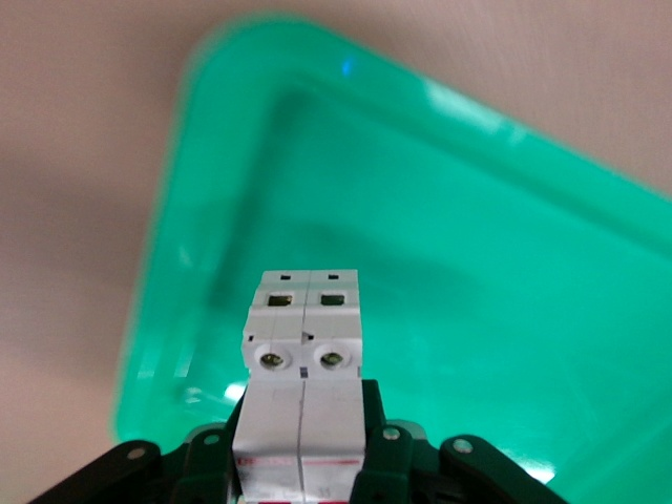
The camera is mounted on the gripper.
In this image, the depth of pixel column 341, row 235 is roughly 196 millimetres.
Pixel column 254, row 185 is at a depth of 186 millimetres.
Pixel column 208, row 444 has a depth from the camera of 113 millimetres.
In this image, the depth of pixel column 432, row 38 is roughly 154 millimetres.
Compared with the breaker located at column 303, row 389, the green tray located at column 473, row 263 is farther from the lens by 72 millimetres.
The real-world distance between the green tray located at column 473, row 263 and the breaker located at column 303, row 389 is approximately 111 millimetres.
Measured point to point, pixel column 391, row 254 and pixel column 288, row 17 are 111 millimetres apart.
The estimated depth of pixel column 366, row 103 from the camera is 161 millimetres.
